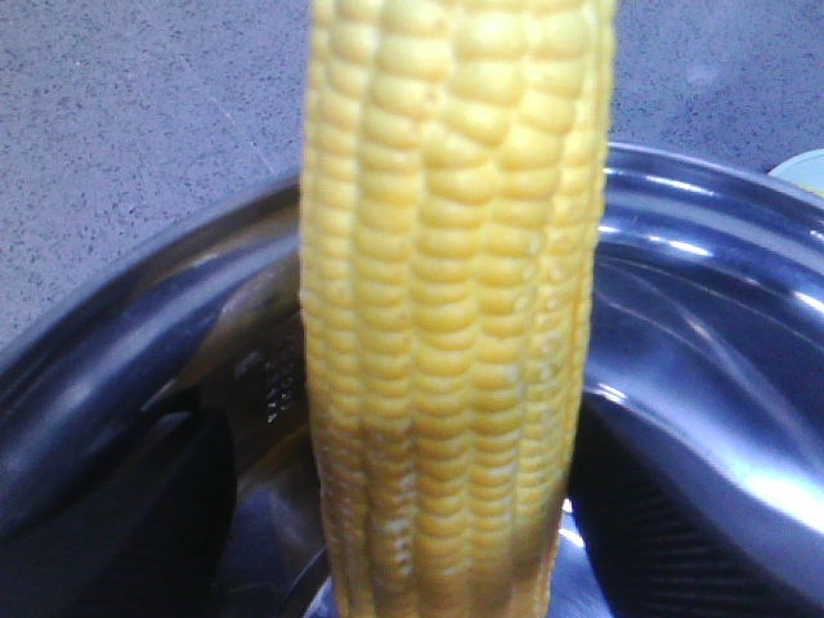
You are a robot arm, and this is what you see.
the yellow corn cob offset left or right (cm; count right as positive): 0.6
